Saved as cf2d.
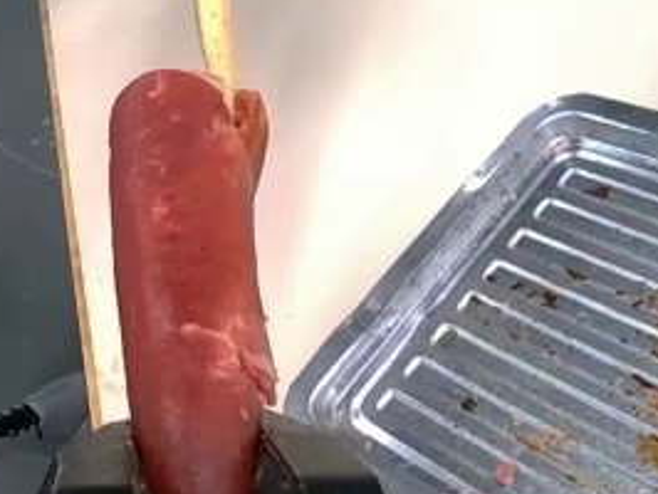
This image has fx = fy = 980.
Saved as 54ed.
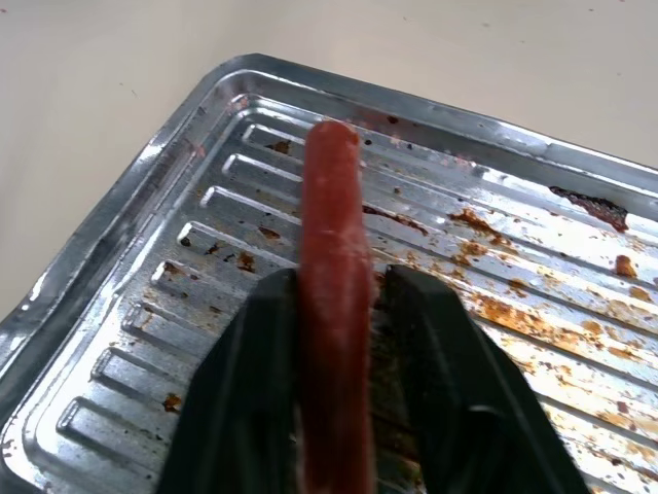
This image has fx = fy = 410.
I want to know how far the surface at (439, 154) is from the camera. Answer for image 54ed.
The surface at (439, 154) sits about 4.7 inches away.

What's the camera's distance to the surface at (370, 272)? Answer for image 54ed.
The surface at (370, 272) sits about 3.6 inches away.

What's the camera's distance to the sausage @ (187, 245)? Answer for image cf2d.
The sausage @ (187, 245) sits about 3.8 inches away.

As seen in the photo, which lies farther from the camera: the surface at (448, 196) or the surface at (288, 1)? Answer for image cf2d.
That would be the surface at (288, 1).

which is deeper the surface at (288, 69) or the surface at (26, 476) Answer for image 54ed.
The surface at (288, 69), I'd say.

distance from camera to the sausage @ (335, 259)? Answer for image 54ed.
I'd estimate 3.5 inches.

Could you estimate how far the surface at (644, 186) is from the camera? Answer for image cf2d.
I'd say 11.0 inches.

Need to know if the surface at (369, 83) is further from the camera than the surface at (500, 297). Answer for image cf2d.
yes

